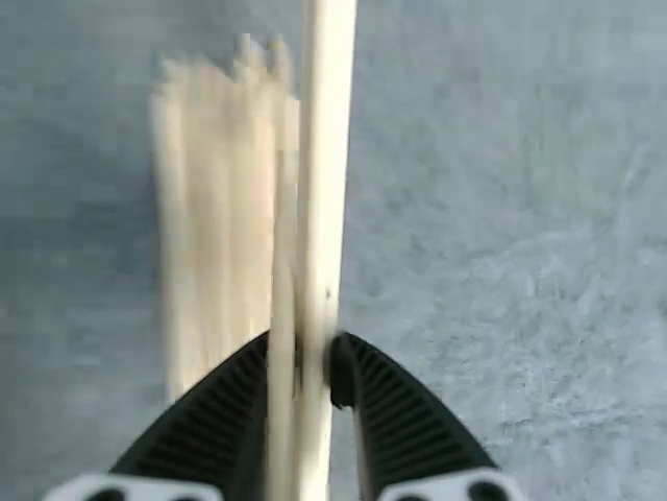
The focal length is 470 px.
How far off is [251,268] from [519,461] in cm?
14.0

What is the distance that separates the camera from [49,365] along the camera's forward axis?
194mm

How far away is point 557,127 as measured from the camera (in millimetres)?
202

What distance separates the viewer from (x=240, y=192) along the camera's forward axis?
7.62 inches

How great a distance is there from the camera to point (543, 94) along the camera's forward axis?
0.661 ft

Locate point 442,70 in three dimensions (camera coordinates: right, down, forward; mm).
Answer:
(40, -76, 199)

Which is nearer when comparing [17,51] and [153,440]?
[153,440]

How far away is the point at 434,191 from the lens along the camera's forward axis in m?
0.200

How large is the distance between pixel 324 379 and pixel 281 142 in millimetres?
108

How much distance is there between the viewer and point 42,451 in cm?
19.4

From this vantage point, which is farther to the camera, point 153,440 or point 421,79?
point 421,79

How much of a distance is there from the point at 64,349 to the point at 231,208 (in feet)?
0.296

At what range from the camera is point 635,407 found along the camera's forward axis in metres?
0.204

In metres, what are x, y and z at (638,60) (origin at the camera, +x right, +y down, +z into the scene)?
(0.125, -0.083, 0.203)

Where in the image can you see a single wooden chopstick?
[328, 157]

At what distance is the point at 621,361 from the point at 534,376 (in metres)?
0.039

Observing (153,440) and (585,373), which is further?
(585,373)

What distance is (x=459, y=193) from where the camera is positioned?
0.658ft
